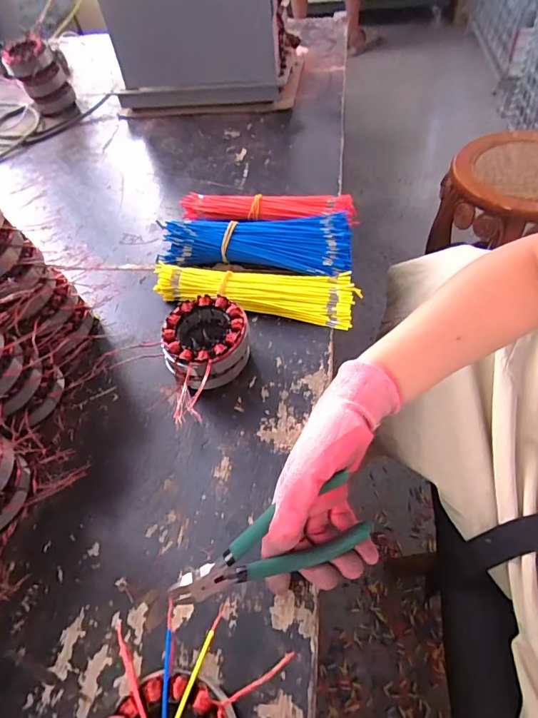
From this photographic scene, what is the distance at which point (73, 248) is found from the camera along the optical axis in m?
0.638

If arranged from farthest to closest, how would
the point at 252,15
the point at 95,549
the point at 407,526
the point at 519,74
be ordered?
the point at 519,74, the point at 407,526, the point at 252,15, the point at 95,549

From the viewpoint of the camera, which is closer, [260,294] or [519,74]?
[260,294]

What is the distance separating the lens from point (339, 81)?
883 millimetres

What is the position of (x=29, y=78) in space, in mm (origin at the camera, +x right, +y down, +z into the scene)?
(-455, -533, 857)

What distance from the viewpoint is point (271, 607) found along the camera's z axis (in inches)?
13.65

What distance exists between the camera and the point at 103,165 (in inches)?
30.71

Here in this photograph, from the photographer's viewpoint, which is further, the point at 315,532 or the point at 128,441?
the point at 128,441

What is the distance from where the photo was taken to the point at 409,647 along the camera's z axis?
78.4 cm

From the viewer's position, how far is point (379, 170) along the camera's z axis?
5.392 feet

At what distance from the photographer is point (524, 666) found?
395 millimetres

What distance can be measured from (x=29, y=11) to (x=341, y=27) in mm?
1627

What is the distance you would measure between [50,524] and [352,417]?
296 mm

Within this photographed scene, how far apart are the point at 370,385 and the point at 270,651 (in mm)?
207

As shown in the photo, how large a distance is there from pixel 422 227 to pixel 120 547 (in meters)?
1.361

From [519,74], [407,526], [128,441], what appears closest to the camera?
[128,441]

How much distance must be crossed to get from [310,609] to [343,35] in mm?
1126

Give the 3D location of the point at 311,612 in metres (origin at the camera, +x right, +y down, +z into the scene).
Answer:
(0.032, 0.191, 0.339)

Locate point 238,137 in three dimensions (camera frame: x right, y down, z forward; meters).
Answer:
(-0.053, -0.389, 0.793)

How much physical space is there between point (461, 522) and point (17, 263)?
1.704 feet

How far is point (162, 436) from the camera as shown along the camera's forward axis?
456mm

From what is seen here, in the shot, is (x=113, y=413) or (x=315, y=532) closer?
(x=315, y=532)

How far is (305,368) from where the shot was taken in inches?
18.83
